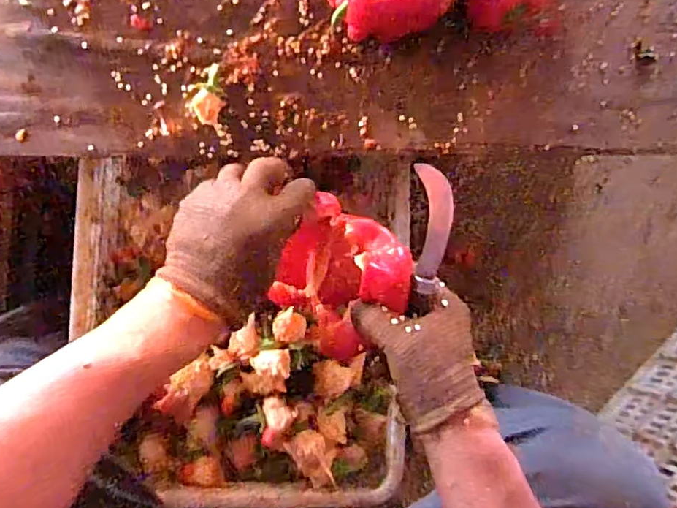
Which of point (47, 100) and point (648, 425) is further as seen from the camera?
point (648, 425)

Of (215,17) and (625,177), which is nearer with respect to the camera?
(215,17)

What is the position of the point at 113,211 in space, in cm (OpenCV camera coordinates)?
(-27.9, -5.3, 66.1)

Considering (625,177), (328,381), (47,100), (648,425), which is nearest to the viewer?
(47,100)

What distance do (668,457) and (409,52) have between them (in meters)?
0.66

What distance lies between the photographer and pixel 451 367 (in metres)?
0.40

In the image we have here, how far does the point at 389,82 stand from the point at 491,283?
51.6 cm

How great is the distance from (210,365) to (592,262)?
77.9 centimetres

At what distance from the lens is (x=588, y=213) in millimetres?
1042

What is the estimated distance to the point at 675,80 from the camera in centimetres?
66.7

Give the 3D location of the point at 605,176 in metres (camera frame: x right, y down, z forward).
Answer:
(0.504, -0.146, 1.046)

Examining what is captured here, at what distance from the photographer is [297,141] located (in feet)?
1.83

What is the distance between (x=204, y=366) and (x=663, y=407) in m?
0.74

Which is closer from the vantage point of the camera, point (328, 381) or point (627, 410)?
point (328, 381)

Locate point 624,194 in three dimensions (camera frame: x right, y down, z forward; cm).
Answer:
(53.7, -11.2, 104.5)

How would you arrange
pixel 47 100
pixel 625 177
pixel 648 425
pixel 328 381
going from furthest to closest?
pixel 625 177, pixel 648 425, pixel 328 381, pixel 47 100

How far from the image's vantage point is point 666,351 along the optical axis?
3.278 ft

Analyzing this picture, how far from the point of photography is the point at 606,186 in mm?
1049

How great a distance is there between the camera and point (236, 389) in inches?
23.52

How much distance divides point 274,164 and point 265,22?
0.20 meters

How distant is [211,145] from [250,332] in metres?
0.21

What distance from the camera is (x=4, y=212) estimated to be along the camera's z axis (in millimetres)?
724

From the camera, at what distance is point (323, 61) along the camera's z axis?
56.2 centimetres
